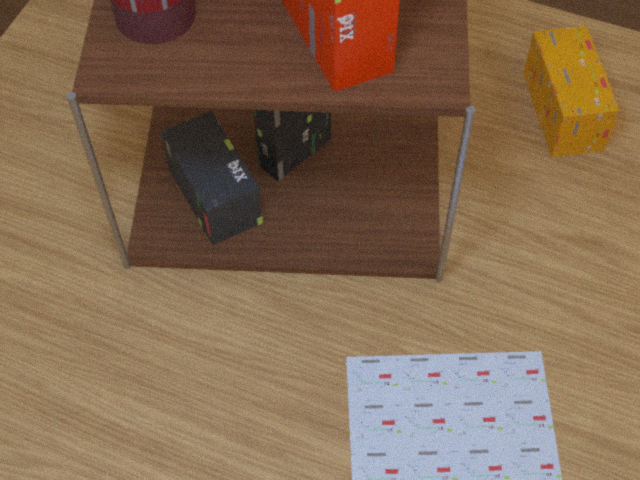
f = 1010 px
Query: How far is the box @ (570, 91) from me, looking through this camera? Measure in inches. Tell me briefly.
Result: About 46.4 inches.
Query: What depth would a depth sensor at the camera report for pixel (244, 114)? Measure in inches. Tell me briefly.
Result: About 49.2 inches from the camera.
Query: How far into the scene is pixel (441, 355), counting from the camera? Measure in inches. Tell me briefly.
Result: 42.7 inches from the camera.
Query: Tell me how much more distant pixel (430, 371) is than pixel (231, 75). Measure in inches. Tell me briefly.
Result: Estimated 6.5 inches.
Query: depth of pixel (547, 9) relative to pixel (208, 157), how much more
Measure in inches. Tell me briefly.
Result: Roughly 9.2 inches.
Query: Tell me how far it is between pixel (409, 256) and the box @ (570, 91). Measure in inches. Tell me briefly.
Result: About 10.8 inches.
